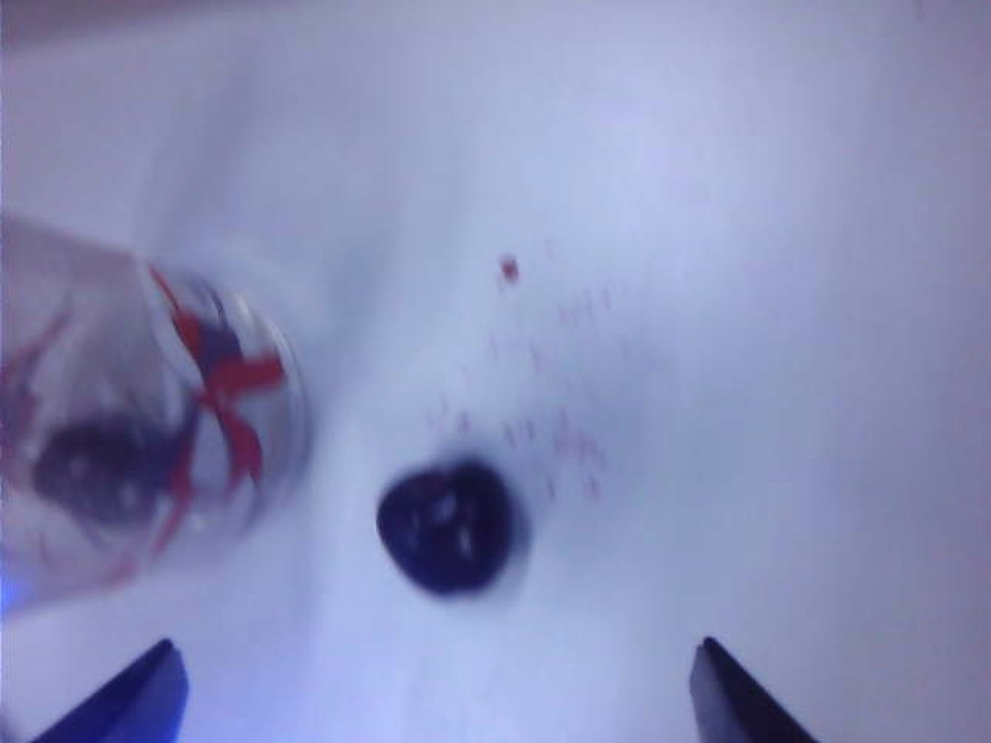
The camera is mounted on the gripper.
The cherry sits 1.9 inches from the gripper's fingertips.
